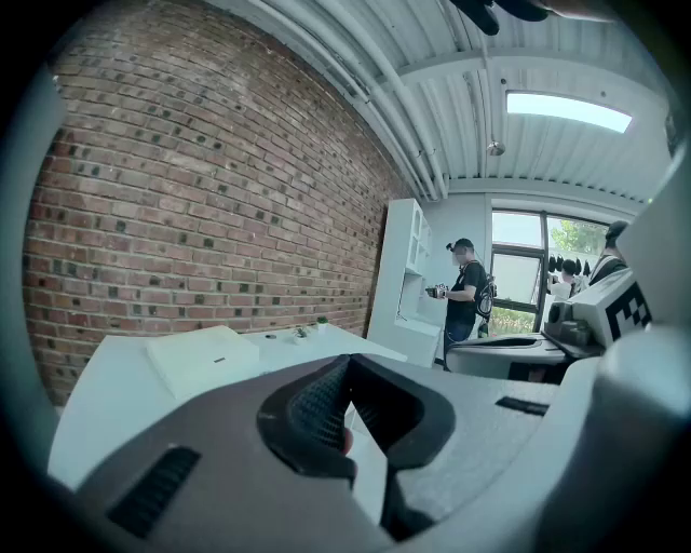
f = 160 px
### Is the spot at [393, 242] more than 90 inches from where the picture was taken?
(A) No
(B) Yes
(A)

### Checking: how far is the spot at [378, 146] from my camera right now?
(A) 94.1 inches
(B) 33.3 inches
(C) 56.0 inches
(C)

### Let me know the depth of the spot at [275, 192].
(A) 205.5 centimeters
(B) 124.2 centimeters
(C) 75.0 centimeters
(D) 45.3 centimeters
(C)

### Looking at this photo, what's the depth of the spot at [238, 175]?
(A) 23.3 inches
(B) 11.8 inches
(A)

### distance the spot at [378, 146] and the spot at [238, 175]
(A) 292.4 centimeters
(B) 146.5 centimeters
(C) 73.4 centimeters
(B)

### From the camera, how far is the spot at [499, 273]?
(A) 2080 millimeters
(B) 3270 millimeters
(A)

